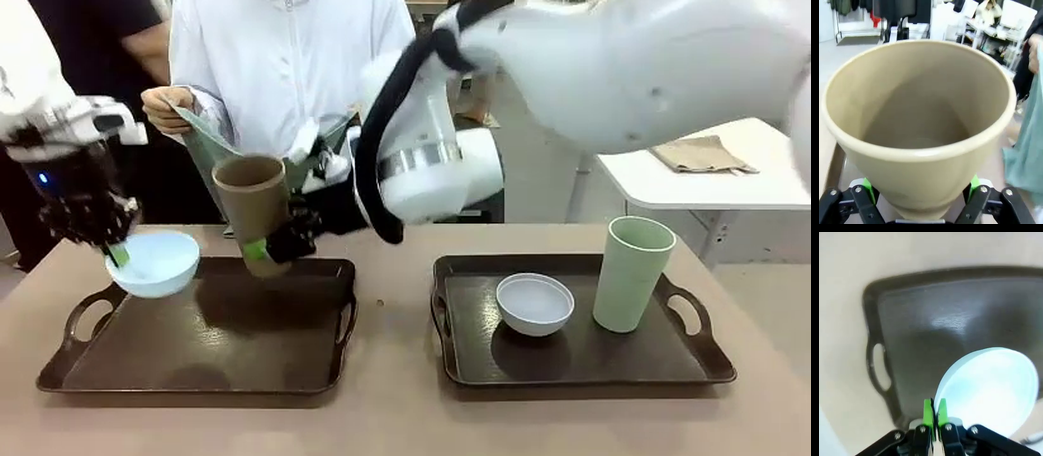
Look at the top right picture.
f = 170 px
Range to the brown tumbler @ (917,116)? Roughly is fine. Reply in plain English.
Its depth is about 0.14 metres.
Range to the spot at pixel (988,199)? Roughly is fine. Reply in plain English.
Its depth is about 0.09 metres.
Range to the spot at pixel (863,70)? Roughly is fine. Reply in plain English.
Its depth is about 0.09 metres.
Range to the spot at pixel (920,146)? Roughly is fine. Reply in plain English.
Its depth is about 0.15 metres.
Range to the spot at pixel (821,12)? Roughly is fine. Reply in plain English.
Its depth is about 2.65 metres.
Range to the spot at pixel (868,93)? Roughly is fine. Reply in plain English.
Its depth is about 0.11 metres.
